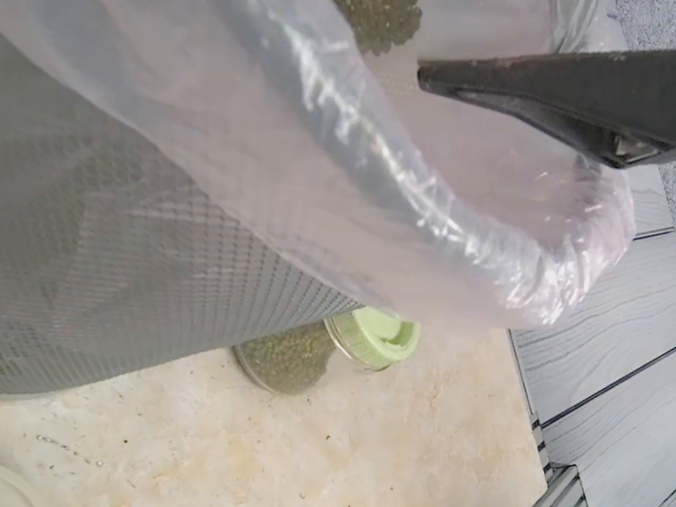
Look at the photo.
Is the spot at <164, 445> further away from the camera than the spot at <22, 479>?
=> Yes.
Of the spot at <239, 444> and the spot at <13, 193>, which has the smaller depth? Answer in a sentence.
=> The spot at <13, 193> is closer.
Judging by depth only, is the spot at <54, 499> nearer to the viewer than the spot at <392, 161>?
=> No.
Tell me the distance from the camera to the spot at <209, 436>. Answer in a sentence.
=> Its depth is about 37.6cm.
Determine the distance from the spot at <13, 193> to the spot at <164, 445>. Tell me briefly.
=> roughly 21.7cm
